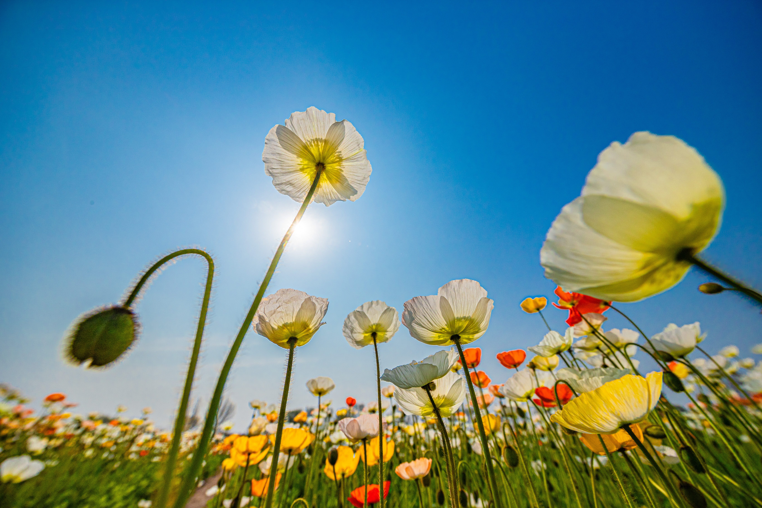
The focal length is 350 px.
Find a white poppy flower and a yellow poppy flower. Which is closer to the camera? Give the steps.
White poppy flower: pixel (635, 220), depth ≈ 14.1 cm
Yellow poppy flower: pixel (612, 405), depth ≈ 21.3 cm
Comparison: 14.1 < 21.3
Closer to the camera: white poppy flower
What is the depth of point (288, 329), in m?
0.260
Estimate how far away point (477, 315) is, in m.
0.273
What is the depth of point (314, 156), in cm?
27.9
